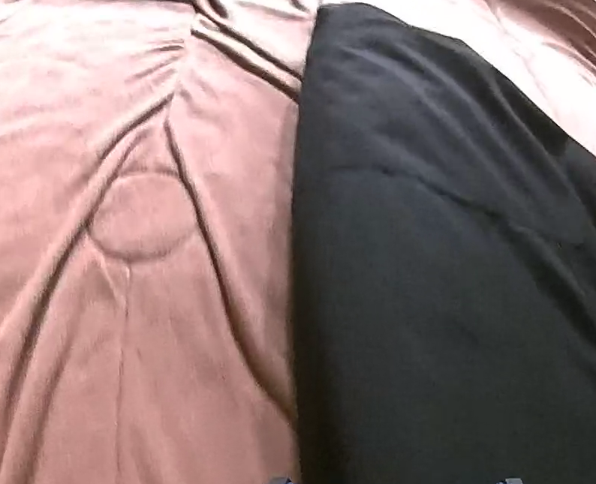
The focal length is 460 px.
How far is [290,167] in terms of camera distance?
0.262m

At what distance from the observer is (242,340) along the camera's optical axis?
0.196m

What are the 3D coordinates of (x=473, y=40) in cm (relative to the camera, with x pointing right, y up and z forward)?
(18.7, 25.1, 48.3)

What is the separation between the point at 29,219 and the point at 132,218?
5.2 centimetres

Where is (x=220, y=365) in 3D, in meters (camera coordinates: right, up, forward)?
(-0.033, -0.050, 0.186)

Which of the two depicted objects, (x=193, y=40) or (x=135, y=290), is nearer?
(x=135, y=290)

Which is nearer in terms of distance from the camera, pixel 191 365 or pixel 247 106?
pixel 191 365

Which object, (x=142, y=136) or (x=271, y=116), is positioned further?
(x=271, y=116)

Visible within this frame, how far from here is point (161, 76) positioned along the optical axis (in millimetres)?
276

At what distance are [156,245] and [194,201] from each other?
3.3 cm

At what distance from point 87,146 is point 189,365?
0.435 ft

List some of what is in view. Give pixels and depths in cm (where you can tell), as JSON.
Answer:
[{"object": "black garment", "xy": [478, 312]}, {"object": "brown bed cover", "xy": [36, 266], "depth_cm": 18.2}]

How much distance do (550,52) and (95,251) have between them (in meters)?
0.664

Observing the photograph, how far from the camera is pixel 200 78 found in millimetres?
285

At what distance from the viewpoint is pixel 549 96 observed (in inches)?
19.17

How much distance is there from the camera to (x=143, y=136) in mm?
243

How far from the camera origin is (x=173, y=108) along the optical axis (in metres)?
0.262

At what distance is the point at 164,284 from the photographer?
198mm
